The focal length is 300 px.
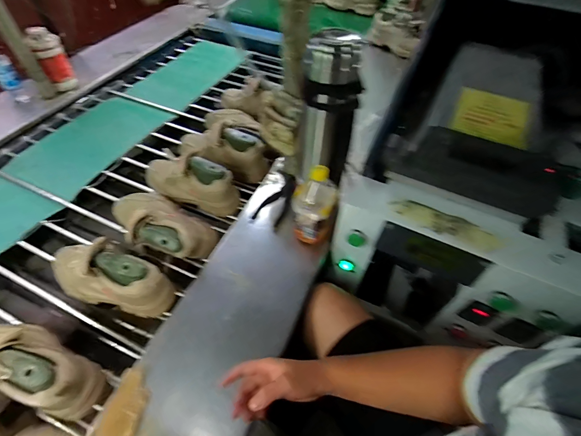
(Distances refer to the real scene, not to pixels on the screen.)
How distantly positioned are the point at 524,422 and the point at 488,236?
1.395 ft

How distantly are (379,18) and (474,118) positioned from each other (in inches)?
49.55

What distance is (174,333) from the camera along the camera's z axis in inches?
23.91

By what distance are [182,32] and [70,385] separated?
5.724ft

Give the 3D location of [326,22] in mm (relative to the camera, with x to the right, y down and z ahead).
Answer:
(241, -1312, 2039)

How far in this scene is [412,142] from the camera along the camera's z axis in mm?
662

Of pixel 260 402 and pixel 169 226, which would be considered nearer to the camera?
pixel 260 402

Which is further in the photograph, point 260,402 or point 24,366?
point 24,366

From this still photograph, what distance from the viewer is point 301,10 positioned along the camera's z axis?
1.864 ft

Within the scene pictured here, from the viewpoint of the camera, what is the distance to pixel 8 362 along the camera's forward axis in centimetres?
48.5

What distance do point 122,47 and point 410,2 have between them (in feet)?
6.171

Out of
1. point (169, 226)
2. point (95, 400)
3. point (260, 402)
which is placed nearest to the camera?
point (260, 402)

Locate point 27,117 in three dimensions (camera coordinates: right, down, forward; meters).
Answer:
(-0.976, -0.374, 1.125)

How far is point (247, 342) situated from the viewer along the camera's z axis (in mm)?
627

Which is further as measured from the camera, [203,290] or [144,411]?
[203,290]

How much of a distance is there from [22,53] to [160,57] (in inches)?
23.51

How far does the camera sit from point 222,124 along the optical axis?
34.63 inches

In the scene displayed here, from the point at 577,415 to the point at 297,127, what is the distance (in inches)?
24.74

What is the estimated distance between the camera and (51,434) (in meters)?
0.334

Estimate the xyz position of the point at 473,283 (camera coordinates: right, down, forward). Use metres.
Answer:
(0.374, 0.134, 0.620)

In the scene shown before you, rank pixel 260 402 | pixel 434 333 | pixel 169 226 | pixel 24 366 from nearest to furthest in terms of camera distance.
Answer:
pixel 260 402, pixel 24 366, pixel 169 226, pixel 434 333

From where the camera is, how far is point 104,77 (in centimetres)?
134.7

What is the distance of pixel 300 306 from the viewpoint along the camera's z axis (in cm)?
65.9
